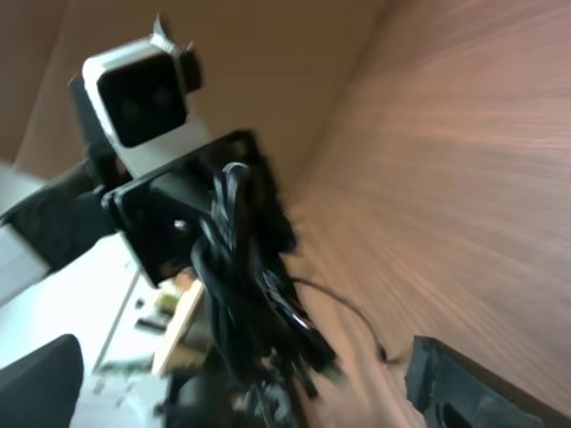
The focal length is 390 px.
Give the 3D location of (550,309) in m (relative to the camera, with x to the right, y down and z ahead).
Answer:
(0.170, 0.062, 0.264)

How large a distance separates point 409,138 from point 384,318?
0.786 ft

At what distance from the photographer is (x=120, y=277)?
7.797 ft

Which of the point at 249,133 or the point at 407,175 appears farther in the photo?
the point at 407,175

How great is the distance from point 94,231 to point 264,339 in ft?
0.608

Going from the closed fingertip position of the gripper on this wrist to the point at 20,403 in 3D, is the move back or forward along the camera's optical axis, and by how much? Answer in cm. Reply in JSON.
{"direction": "back", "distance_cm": 2.9}

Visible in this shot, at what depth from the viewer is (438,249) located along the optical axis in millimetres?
380

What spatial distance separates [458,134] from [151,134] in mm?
344

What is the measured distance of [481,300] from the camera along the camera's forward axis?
31.3 cm

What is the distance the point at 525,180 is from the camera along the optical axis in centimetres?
32.6

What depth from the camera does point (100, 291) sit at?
2369 mm

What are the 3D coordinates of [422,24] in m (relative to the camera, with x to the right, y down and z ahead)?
(0.216, -0.301, 0.629)

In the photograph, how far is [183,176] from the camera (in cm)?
19.3

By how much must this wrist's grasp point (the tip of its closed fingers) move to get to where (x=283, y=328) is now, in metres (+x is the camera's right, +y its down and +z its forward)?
(0.008, 0.011, 0.060)

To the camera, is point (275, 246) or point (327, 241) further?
point (327, 241)

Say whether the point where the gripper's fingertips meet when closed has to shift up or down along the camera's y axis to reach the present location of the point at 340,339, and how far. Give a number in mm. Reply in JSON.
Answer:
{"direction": "down", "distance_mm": 114}

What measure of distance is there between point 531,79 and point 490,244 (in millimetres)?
161

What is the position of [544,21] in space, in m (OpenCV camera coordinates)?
(0.243, -0.182, 0.384)

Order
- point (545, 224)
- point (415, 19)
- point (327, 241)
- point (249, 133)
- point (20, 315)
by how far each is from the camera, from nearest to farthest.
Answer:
1. point (249, 133)
2. point (545, 224)
3. point (327, 241)
4. point (415, 19)
5. point (20, 315)

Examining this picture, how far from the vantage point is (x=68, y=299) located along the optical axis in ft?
7.675

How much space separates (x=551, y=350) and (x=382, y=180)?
313 mm

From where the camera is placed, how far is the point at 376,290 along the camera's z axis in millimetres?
440

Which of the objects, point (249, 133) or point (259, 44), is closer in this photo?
point (249, 133)

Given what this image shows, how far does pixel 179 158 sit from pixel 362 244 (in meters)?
0.348

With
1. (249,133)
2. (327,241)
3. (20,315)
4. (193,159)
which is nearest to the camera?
(193,159)

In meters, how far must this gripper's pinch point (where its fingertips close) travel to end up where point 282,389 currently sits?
0.424

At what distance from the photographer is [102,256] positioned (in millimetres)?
2338
